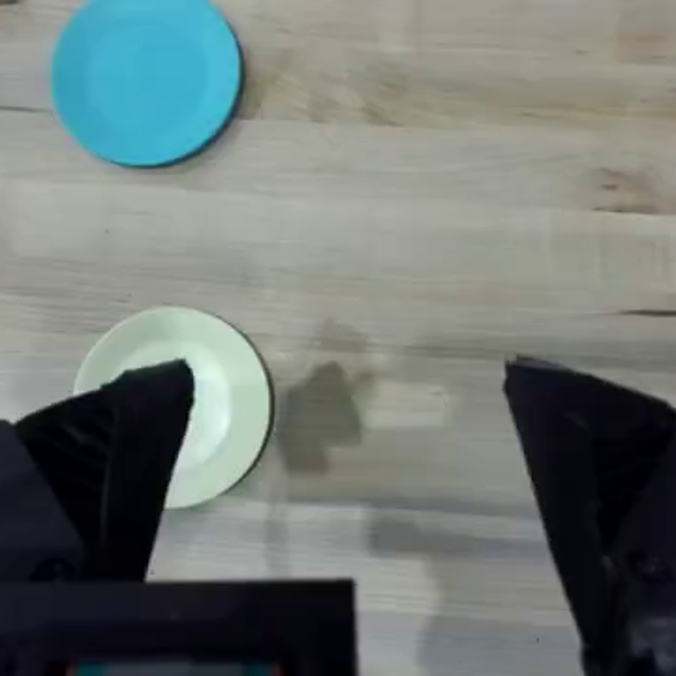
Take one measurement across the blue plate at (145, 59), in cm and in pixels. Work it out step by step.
Actual size ≈ 11.3 cm
Opposite edges: (53, 83), (239, 83)
Size in pixels = 239 - 53 = 186 px
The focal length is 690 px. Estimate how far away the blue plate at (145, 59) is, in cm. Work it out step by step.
Distance = focal length * actual size / size in pixels = 690 * 11.3 / 186 = 41.9 cm
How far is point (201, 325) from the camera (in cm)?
40.3
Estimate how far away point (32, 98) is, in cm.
42.1
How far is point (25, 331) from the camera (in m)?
0.408
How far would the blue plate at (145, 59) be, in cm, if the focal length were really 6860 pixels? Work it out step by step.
Distance = focal length * actual size / size in pixels = 6860 * 11.3 / 186 = 416.8 cm
